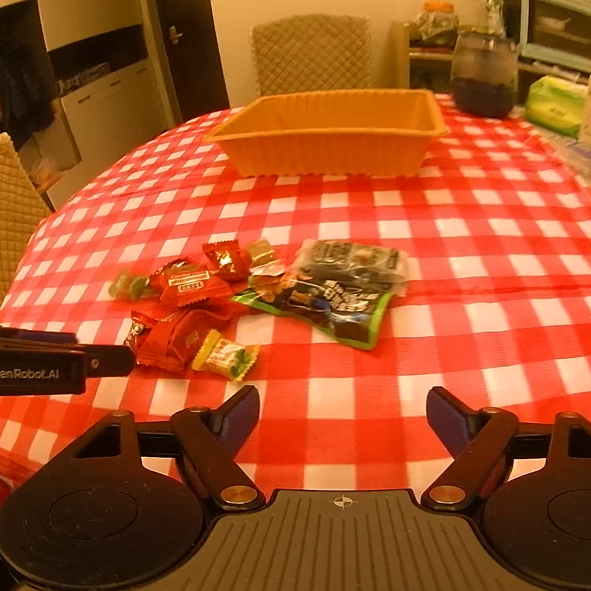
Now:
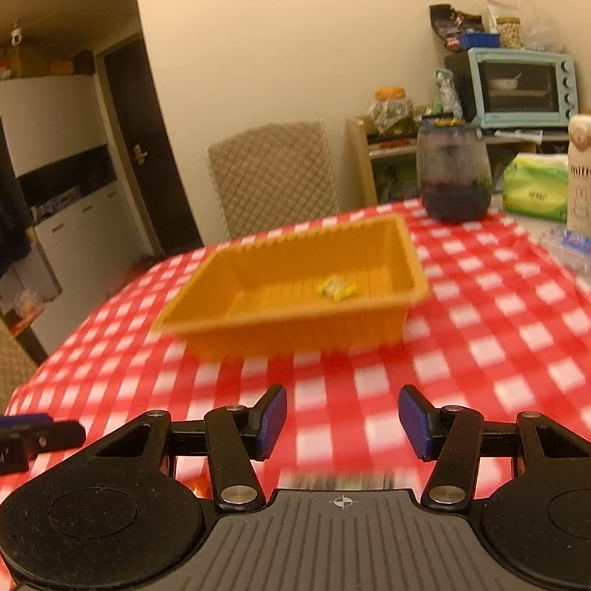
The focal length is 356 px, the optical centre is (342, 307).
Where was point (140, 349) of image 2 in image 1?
[179, 171]
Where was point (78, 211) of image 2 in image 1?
[106, 85]
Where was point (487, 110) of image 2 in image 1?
[530, 41]
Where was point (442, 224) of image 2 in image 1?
[466, 114]
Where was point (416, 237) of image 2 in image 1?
[441, 118]
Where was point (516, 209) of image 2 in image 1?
[536, 120]
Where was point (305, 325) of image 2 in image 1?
[339, 144]
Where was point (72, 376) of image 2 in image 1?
[108, 195]
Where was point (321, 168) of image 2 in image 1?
[361, 60]
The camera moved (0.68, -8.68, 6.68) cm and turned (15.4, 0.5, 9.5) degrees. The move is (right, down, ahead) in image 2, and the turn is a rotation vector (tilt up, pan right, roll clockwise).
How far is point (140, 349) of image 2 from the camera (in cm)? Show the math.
Match in image 1: (179, 171)
Lens distortion: too large to triangulate
Estimated depth ≈ 42.2 cm
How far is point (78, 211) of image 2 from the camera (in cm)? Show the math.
Match in image 1: (106, 85)
Lens distortion: too large to triangulate
Estimated depth ≈ 202.5 cm
